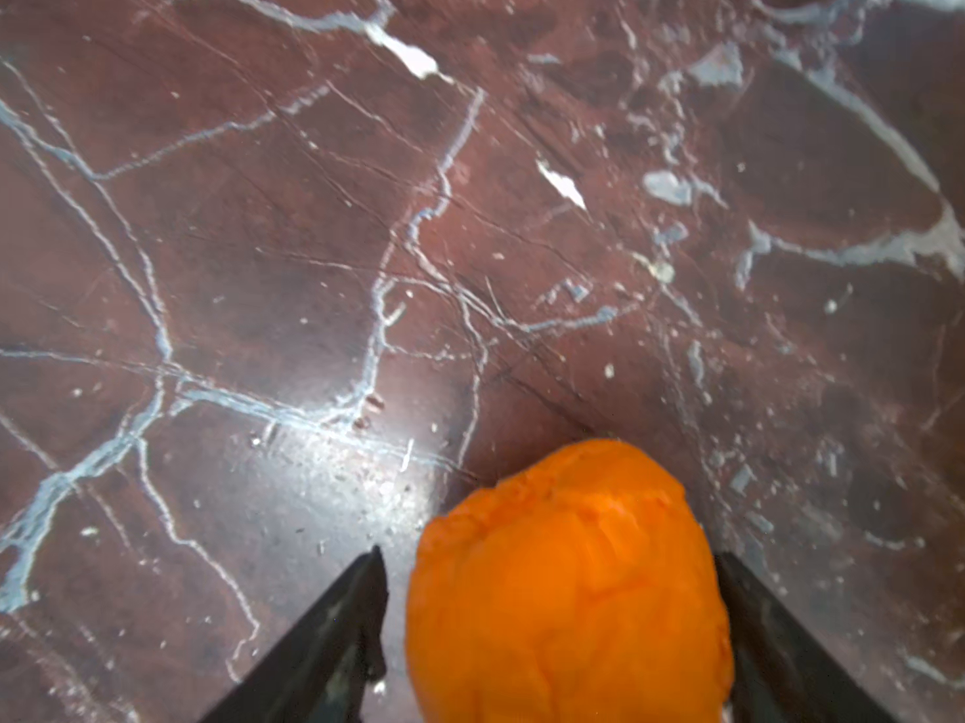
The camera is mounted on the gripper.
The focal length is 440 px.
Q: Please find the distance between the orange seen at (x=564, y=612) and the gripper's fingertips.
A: 3.5 centimetres
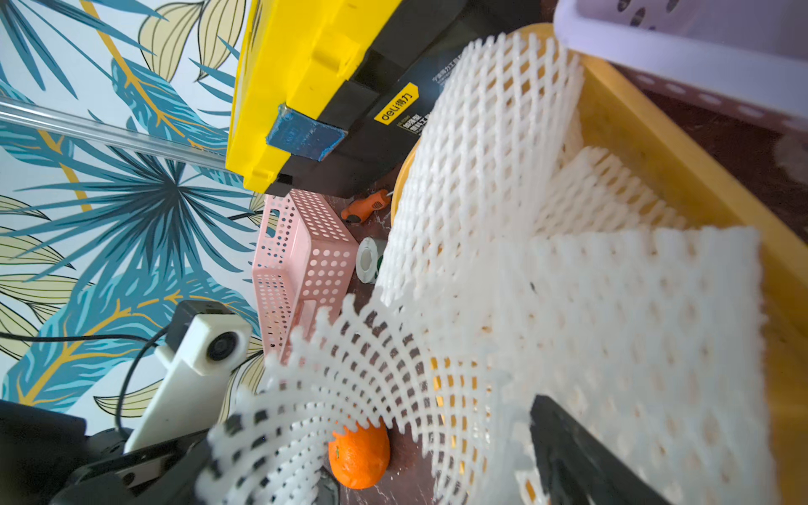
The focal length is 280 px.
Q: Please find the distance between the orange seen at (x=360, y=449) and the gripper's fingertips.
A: 25.0 centimetres
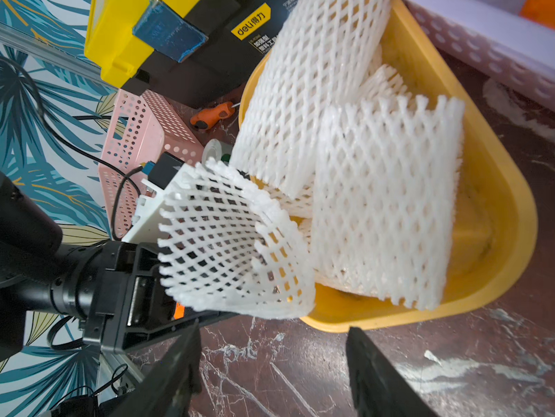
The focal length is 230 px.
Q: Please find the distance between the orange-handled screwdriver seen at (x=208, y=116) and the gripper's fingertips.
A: 36.2 centimetres
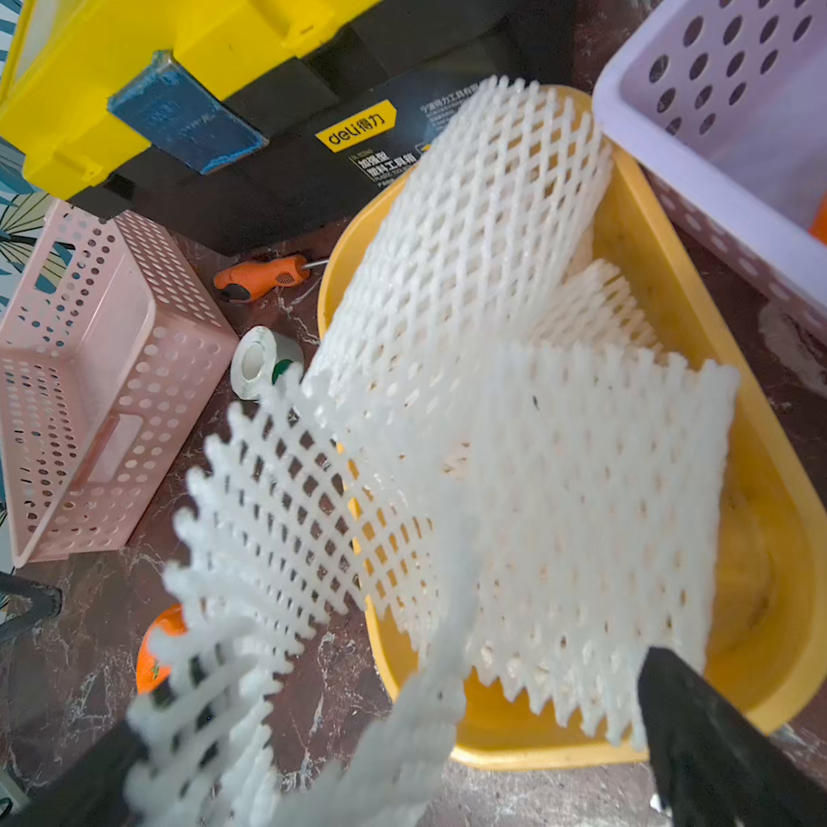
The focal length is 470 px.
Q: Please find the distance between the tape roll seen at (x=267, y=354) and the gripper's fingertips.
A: 29.0 centimetres
